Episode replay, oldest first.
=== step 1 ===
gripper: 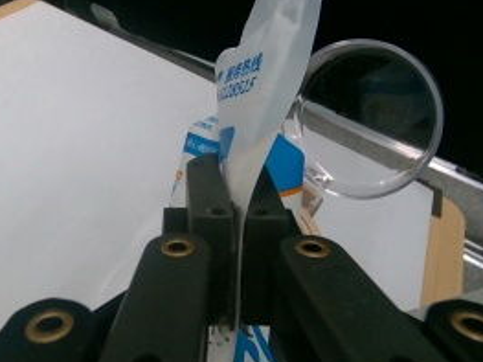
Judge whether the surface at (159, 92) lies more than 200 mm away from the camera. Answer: yes
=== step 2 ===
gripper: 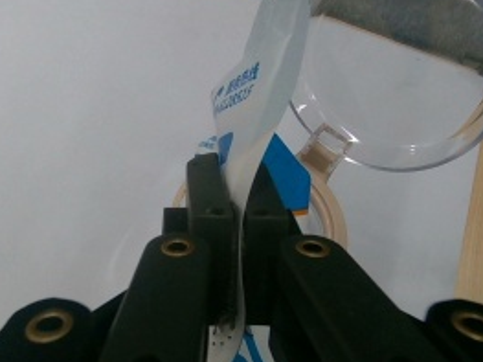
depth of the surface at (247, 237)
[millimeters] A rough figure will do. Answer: Depth: 87 mm.
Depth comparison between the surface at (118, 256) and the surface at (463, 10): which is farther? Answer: That's the surface at (118, 256).
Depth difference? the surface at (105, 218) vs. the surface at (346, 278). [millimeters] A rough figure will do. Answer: It's 192 mm farther away.
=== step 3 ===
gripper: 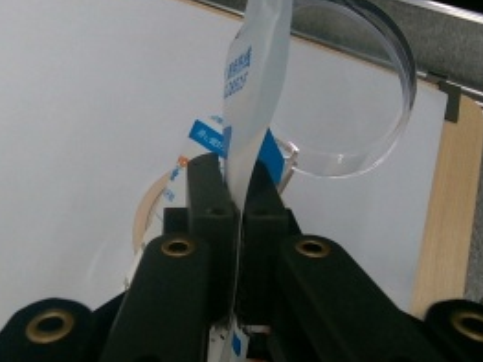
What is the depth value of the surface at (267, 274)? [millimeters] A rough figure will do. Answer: It's 88 mm away.
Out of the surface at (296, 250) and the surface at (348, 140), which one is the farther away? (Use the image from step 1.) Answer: The surface at (348, 140) lies farther out.
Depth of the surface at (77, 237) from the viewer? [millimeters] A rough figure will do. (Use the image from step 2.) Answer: Somewhere near 254 mm.
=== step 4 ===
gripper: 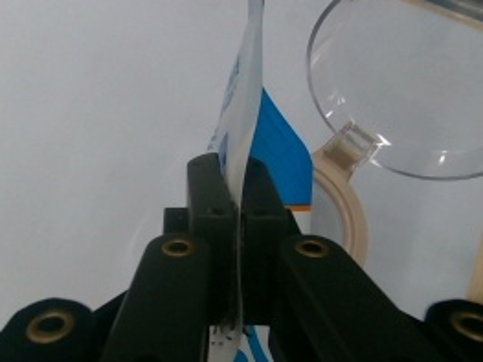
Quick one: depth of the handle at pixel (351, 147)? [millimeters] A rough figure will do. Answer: Its depth is about 182 mm.
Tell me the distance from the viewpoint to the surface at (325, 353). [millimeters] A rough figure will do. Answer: Roughly 61 mm from the viewpoint.
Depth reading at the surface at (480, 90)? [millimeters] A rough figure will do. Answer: About 328 mm.
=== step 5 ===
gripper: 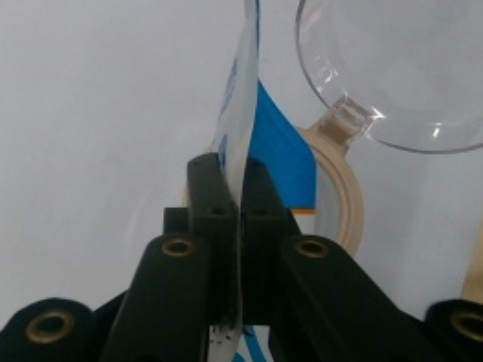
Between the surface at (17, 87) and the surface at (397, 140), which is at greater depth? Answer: The surface at (17, 87) is deeper.
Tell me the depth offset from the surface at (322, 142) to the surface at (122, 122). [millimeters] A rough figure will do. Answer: About 89 mm further away.
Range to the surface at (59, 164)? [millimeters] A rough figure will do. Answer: Estimated at 264 mm.
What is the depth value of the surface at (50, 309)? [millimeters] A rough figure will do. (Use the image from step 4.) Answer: About 60 mm from the camera.
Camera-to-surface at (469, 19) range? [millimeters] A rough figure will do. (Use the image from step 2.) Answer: It's about 131 mm away.
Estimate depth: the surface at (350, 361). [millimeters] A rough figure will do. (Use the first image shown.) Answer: Maybe 53 mm.
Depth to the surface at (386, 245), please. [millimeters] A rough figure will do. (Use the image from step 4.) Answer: Around 282 mm.
